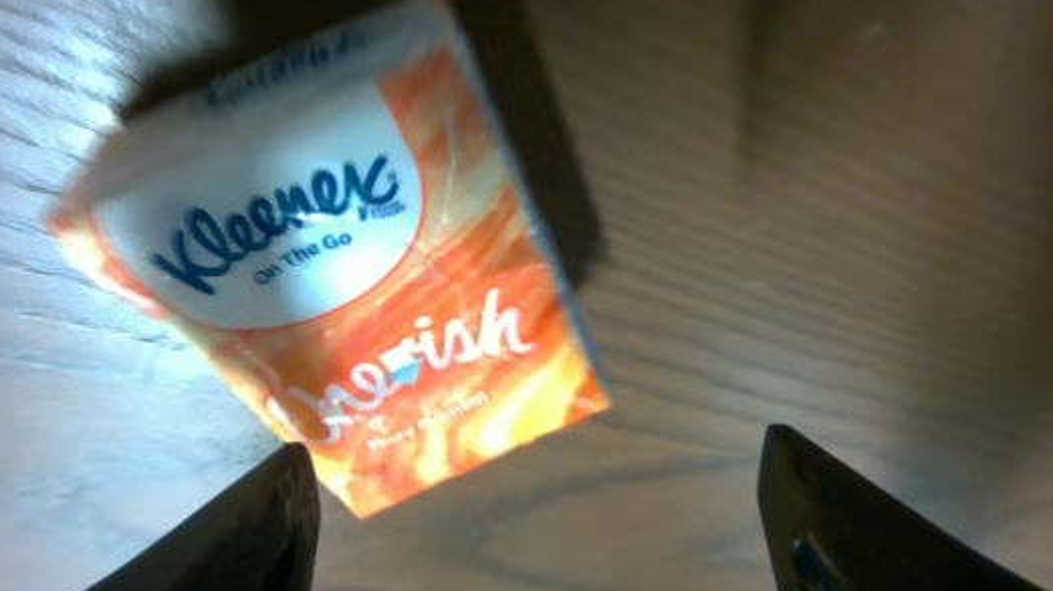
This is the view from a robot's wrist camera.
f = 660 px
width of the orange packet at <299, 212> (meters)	0.049
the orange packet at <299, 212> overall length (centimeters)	7.5
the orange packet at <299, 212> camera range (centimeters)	8.2
